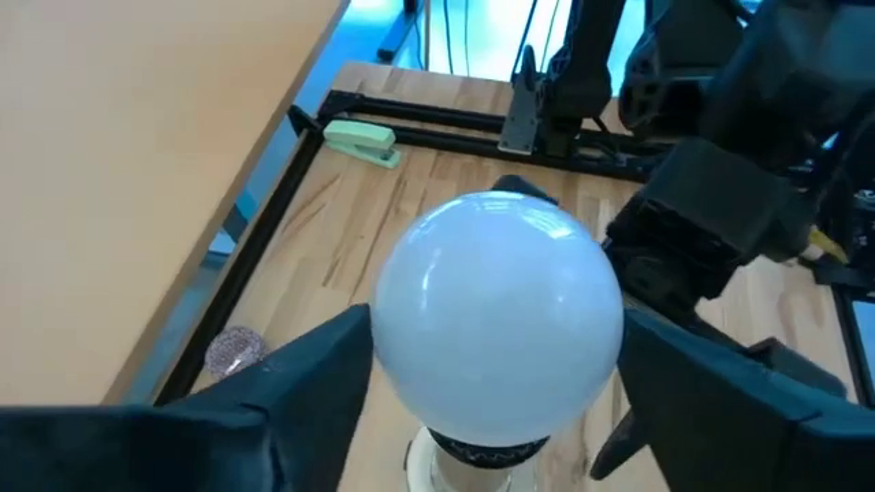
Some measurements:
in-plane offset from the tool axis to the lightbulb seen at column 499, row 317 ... 2 mm to the right and 12 mm up
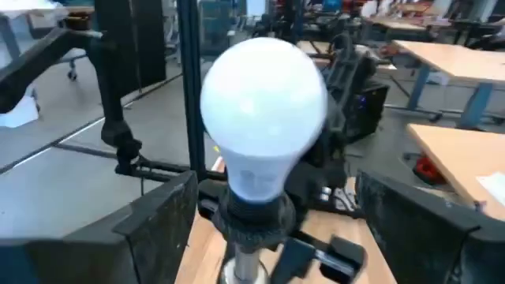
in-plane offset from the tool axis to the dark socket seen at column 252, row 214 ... 10 mm to the left and 55 mm down
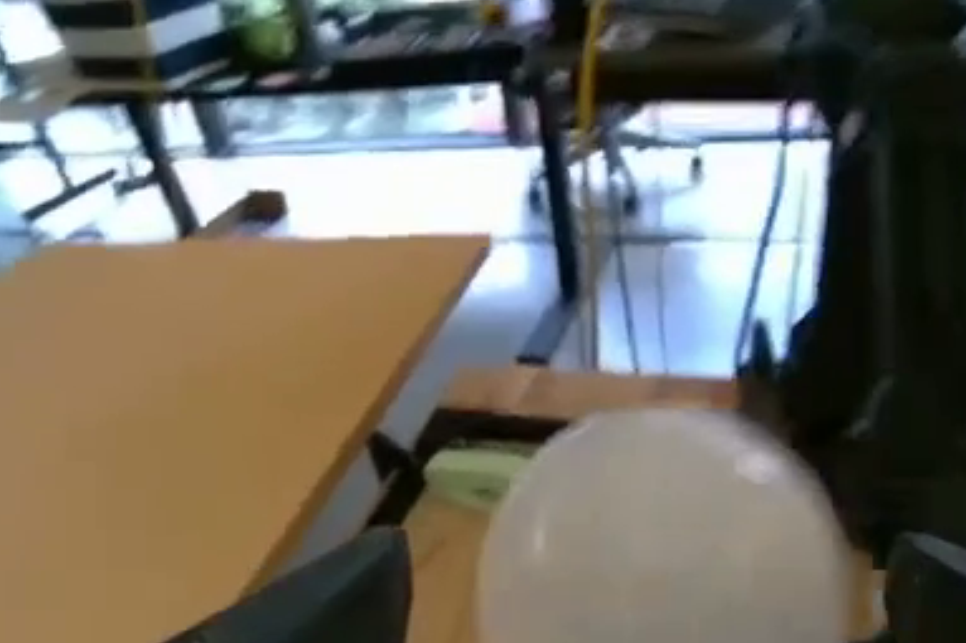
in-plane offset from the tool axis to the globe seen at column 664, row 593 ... 7 mm to the right and 15 mm down
